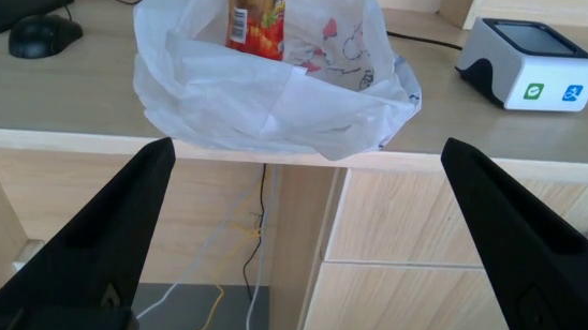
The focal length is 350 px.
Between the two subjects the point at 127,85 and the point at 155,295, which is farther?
the point at 155,295

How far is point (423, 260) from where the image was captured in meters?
0.40

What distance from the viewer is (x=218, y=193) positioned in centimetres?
86.2

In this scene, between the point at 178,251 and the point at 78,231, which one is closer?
the point at 78,231

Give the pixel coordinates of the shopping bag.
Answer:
[264,92]

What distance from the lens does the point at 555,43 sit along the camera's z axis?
1.335 ft

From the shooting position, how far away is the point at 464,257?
15.54 inches

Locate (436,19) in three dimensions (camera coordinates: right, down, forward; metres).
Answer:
(0.262, -0.268, 0.636)

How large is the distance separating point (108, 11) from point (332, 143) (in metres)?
0.41

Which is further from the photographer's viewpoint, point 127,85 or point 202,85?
point 127,85

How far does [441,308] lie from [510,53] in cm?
32.5

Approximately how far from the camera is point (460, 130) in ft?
1.13

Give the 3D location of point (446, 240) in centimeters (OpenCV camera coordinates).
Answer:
(16.5, 8.1, 37.5)

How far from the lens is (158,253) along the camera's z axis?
1.00 meters

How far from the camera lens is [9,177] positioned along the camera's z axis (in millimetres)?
826

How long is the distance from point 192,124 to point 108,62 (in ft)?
0.56

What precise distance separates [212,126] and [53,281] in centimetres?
19.5

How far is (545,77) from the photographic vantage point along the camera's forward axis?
367 millimetres
